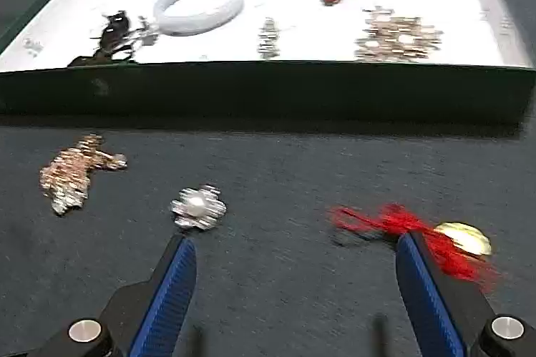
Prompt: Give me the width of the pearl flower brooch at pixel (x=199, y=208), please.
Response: 2.3 cm

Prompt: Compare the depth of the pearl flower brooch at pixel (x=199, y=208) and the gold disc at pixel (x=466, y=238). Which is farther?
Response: the pearl flower brooch

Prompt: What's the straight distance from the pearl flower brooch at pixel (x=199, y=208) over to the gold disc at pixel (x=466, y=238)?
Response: 10.6 cm

